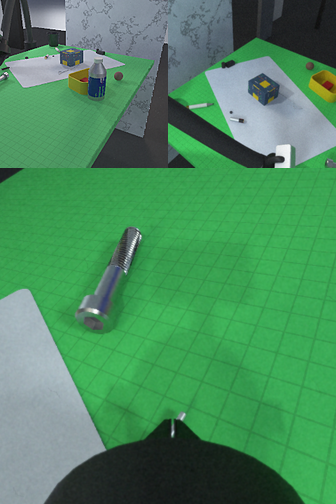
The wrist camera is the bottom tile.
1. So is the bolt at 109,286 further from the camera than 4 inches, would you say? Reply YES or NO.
YES
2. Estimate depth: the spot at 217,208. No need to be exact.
roughly 12 inches
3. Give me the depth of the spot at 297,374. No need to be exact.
roughly 6 inches
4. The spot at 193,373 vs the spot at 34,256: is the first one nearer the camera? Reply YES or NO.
YES
